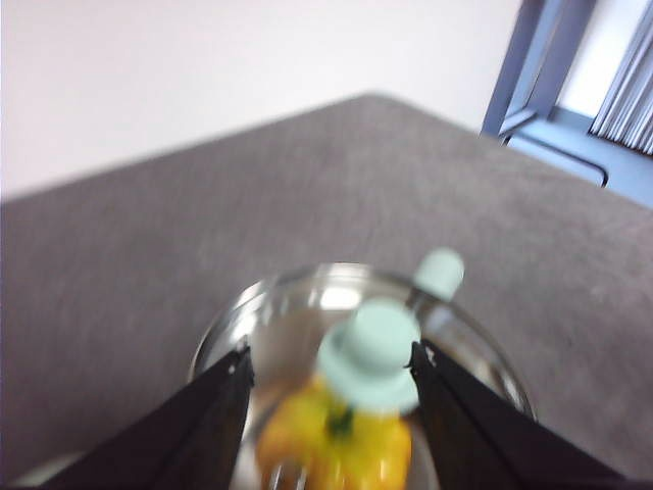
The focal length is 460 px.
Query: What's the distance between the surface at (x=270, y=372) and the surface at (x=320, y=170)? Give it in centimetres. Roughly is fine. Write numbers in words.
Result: Forty-three centimetres
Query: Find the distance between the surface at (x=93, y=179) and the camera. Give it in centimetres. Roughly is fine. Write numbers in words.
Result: Fifty-five centimetres
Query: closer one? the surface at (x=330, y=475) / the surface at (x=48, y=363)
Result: The surface at (x=330, y=475)
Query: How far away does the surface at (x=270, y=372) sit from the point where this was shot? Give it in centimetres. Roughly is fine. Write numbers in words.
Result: Twenty-four centimetres
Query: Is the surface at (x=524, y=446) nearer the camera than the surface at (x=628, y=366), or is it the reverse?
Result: The surface at (x=524, y=446)
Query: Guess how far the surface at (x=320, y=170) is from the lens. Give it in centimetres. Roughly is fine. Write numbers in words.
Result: Sixty-four centimetres
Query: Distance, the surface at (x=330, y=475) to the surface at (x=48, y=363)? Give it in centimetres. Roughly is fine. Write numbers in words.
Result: Twenty-six centimetres
